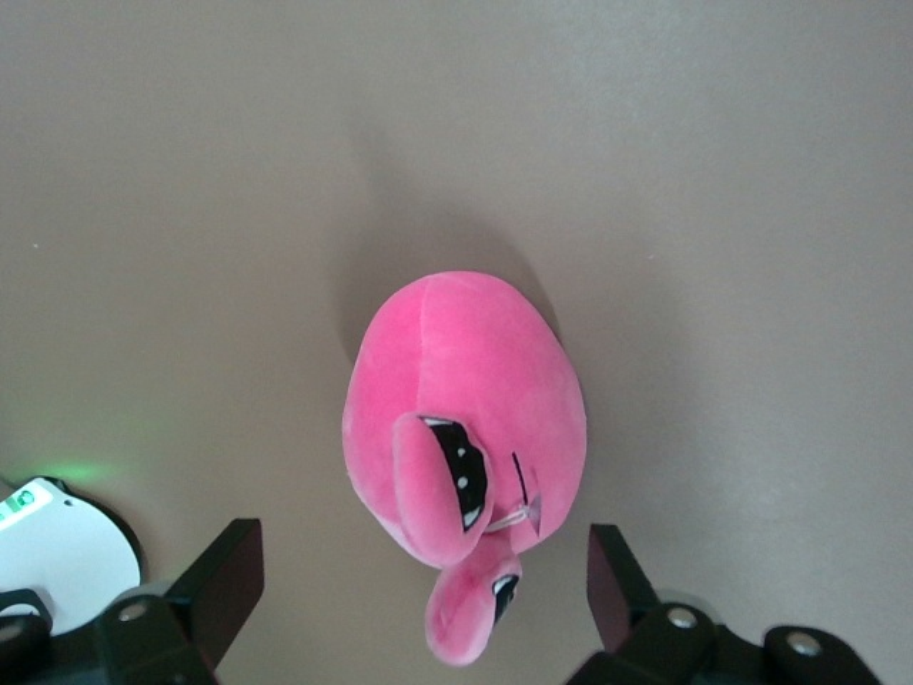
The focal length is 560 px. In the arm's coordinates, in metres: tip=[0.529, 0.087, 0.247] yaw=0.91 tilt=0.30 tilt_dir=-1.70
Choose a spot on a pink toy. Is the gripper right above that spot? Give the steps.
Pink toy: pixel (464, 421)
Spot straight below the gripper: (499, 422)
Gap right in the image: about -0.015 m
Gap up in the image: about 0.003 m
Image right, in the arm's axes = (cos(yaw), sin(yaw)) = (cos(0.91), sin(0.91)) = (0.614, 0.790)
Image up, in the arm's axes = (-sin(yaw), cos(yaw)) = (-0.790, 0.614)
Move = gap right * image right + gap up * image up = -0.015 * (0.614, 0.790) + 0.003 * (-0.790, 0.614) = (-0.012, -0.010) m
Goal = tip + move = (0.529, 0.087) + (-0.012, -0.010) = (0.517, 0.077) m
Length of the move = sqrt((-0.012)^2 + (-0.010)^2) = 0.016 m
Lined up (within 0.02 m)? 0.016 < 0.02, so yes
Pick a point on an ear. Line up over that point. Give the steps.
Ear: pixel (474, 591)
Spot straight below the gripper: (499, 422)
Gap right in the image: about -0.003 m
Gap up in the image: about -0.064 m
Image right, in the arm's axes = (cos(yaw), sin(yaw)) = (cos(0.91), sin(0.91)) = (0.614, 0.790)
Image up, in the arm's axes = (-sin(yaw), cos(yaw)) = (-0.790, 0.614)
Move = gap right * image right + gap up * image up = -0.003 * (0.614, 0.790) + (-0.064) * (-0.790, 0.614) = (0.049, -0.042) m
Goal = tip + move = (0.529, 0.087) + (0.049, -0.042) = (0.578, 0.045) m
Length of the move = sqrt(0.049^2 + (-0.042)^2) = 0.065 m
Lined up before moving (within 0.02 m)? 0.065 >= 0.02, so no
